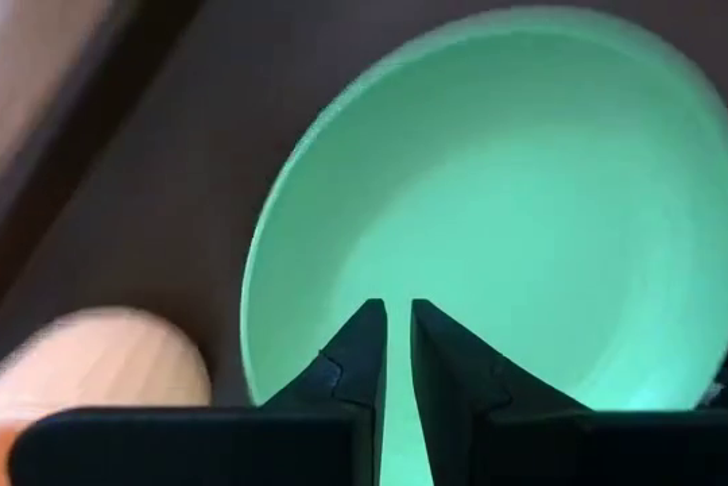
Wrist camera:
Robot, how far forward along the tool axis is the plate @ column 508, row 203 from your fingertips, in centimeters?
about 12 centimeters

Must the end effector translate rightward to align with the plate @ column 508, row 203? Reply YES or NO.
YES

